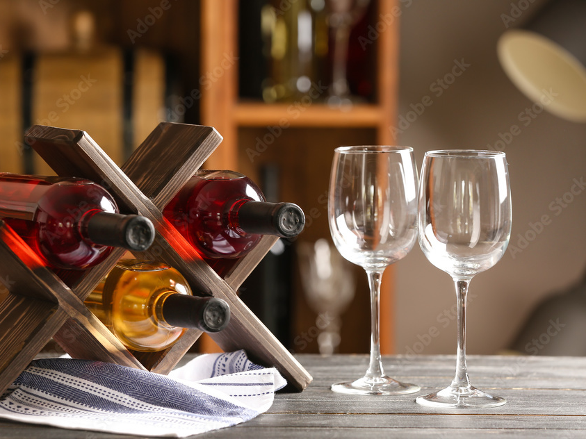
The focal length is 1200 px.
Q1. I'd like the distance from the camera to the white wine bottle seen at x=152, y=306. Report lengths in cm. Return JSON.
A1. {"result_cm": 103.3}

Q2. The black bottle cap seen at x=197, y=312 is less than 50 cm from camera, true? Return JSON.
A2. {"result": false}

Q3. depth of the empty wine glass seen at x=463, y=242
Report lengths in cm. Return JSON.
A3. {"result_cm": 102.7}

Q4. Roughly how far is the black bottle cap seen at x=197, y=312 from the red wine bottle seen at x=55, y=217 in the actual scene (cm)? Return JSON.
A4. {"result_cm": 14.1}

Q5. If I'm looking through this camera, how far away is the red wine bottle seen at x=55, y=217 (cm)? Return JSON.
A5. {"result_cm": 98.9}

